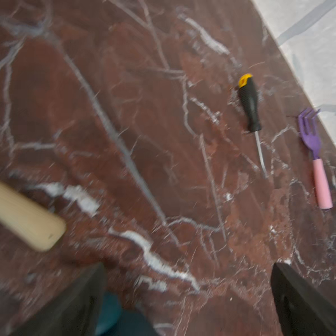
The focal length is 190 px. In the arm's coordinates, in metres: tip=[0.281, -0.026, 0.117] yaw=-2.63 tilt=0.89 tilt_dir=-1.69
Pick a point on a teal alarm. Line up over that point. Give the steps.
Teal alarm: at (108, 311)
Going straight down, the gripper lands at: (122, 243)
Offset right in the image ≈ -0.013 m
Offset up in the image ≈ -0.043 m
Image right, in the arm's axes = (cos(yaw), sin(yaw)) = (cos(-2.63), sin(-2.63)) = (-0.872, -0.490)
Image up, in the arm's axes = (-sin(yaw), cos(yaw)) = (0.490, -0.872)
Move = offset right × image right + offset up × image up = -0.013 × (-0.872, -0.490) + (-0.043) × (0.490, -0.872) = (-0.010, 0.044) m
New position = tip + move = (0.281, -0.026) + (-0.010, 0.044) = (0.271, 0.018) m
Length of the move = √((-0.010)² + 0.044²) = 0.045 m
Lined up before the move (within 0.02 m)? 0.045 ≥ 0.02, so no
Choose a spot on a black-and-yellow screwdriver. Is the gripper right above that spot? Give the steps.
Black-and-yellow screwdriver: at (249, 104)
Going straight down, the gripper lands at: (122, 243)
Offset right in the image ≈ 0.183 m
Offset up in the image ≈ 0.184 m
Image right, in the arm's axes = (cos(yaw), sin(yaw)) = (cos(-2.63), sin(-2.63)) = (-0.872, -0.490)
Image up, in the arm's axes = (-sin(yaw), cos(yaw)) = (0.490, -0.872)
Move = offset right × image right + offset up × image up = 0.183 × (-0.872, -0.490) + 0.184 × (0.490, -0.872) = (-0.069, -0.250) m
New position = tip + move = (0.281, -0.026) + (-0.069, -0.250) = (0.212, -0.276) m
Length of the move = √((-0.069)² + (-0.250)²) = 0.259 m
Lined up (within 0.02 m)? 0.259 ≥ 0.02, so no
